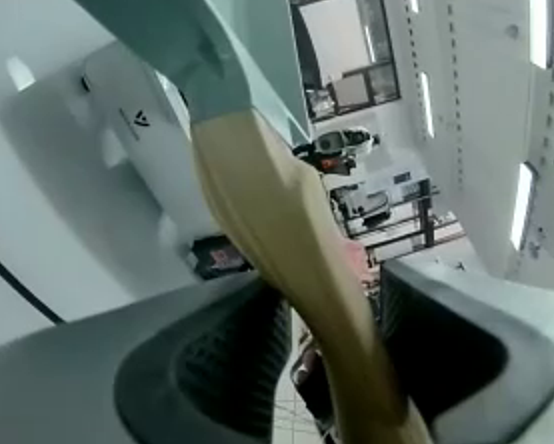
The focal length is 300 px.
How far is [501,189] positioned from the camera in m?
3.400

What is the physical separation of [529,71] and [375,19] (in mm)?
2719

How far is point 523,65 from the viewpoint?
1.975 m

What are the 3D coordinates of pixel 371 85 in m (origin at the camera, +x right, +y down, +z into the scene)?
(1.500, -2.183, 4.346)

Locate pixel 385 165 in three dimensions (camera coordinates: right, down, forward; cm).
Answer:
(175.9, -88.3, 467.8)

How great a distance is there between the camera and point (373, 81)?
14.150ft

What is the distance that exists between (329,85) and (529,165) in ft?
10.703

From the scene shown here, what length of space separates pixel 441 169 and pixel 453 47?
2036mm

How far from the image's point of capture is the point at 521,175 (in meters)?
2.213

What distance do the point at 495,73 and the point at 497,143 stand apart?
0.975 meters

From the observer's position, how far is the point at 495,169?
3.401 metres

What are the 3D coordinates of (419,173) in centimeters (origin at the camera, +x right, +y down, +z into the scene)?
(236.4, -73.6, 466.1)

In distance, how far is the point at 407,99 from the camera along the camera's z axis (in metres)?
4.204

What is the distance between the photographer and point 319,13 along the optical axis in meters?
3.829

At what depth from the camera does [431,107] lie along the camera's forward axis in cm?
415.7

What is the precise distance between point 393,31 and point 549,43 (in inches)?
121.45

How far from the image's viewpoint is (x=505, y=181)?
3240mm
